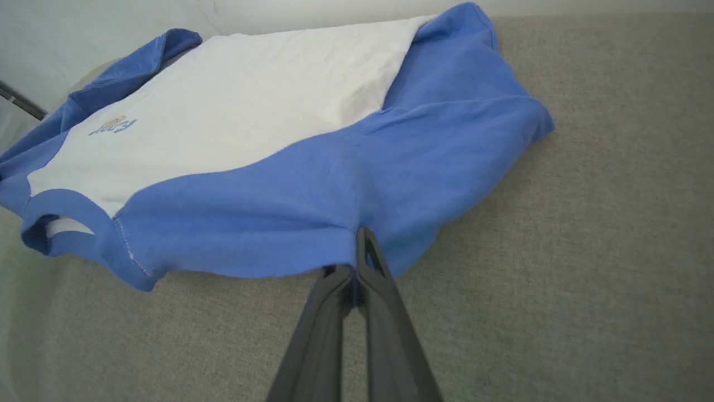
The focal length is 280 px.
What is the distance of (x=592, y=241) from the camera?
0.149 m

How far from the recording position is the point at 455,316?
0.148m

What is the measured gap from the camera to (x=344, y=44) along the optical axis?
300mm

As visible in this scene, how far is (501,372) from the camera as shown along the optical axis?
0.133 metres

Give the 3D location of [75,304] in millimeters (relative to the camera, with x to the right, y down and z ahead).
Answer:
(-239, 88, 225)

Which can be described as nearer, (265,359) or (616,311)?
(616,311)

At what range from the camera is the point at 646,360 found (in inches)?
4.75

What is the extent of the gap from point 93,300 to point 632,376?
0.360 m

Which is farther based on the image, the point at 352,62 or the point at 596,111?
the point at 352,62

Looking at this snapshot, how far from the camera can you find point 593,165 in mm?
171

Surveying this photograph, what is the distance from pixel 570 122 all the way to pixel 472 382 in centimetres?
18.2

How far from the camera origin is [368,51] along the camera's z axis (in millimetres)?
276

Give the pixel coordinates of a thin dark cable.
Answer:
(19, 101)

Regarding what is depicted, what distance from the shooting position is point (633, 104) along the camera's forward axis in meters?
0.188

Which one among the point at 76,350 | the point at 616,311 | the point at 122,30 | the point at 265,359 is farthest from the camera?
the point at 122,30

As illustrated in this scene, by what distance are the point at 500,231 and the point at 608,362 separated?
7.8 cm

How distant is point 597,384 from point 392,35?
12.33 inches

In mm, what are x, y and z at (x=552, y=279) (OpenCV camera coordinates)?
(106, 42, 145)
